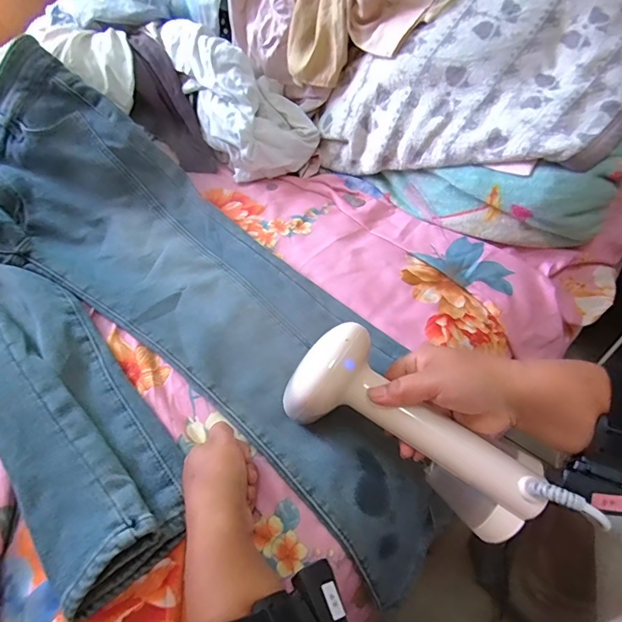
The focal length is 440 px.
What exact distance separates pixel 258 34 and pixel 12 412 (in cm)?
67.5

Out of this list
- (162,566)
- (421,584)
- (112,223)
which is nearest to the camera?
(162,566)

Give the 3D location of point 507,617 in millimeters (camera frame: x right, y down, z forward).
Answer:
(343, 535, 767)

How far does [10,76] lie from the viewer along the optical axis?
0.674 meters

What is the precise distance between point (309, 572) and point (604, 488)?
0.781 feet

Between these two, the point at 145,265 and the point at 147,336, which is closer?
the point at 147,336

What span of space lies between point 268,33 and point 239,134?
0.652 ft

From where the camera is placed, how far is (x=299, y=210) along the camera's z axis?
2.268 ft

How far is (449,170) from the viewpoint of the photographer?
0.607 m

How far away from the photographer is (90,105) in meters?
0.676

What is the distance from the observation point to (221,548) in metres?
0.322

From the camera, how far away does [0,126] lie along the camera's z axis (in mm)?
684

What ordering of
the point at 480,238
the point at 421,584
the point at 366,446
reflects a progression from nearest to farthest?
the point at 366,446 < the point at 480,238 < the point at 421,584

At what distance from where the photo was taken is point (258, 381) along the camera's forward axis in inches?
19.40

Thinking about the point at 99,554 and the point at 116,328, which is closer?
the point at 99,554

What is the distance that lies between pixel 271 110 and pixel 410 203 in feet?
0.943

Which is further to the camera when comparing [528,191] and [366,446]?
[528,191]

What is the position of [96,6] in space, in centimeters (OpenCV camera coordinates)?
(-38.1, -54.1, 78.1)

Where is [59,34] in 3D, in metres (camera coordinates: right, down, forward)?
(-0.434, -0.477, 0.758)

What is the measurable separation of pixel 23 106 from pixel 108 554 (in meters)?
0.660

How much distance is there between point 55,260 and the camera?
599 mm

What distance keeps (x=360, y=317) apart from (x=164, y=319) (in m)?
0.243

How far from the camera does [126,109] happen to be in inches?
28.76
